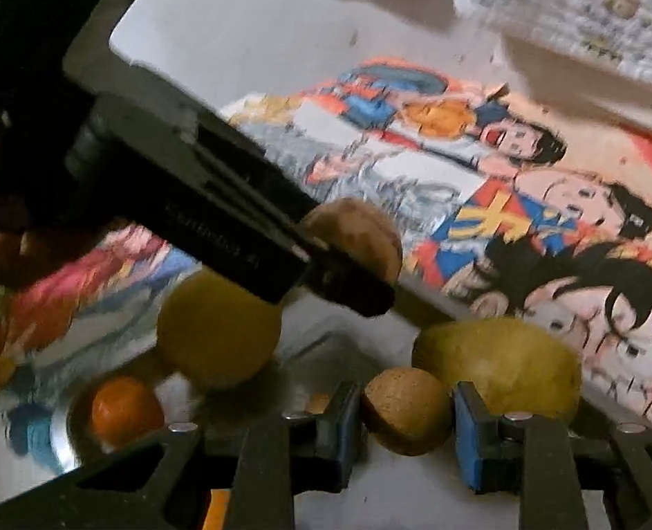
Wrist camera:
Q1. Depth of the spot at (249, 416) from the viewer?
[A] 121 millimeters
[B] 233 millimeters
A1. B

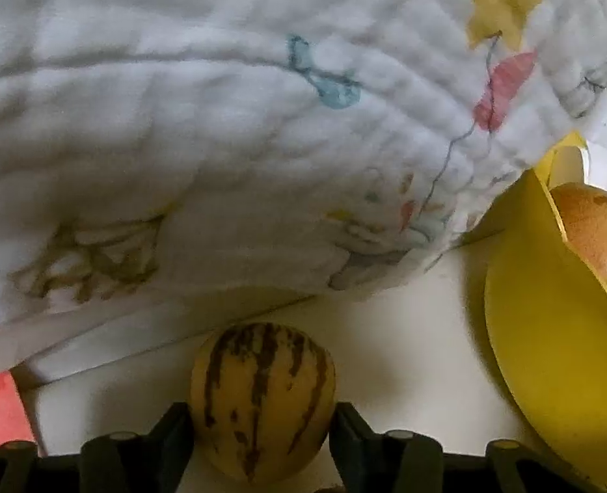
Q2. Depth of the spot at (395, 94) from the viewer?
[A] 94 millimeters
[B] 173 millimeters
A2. A

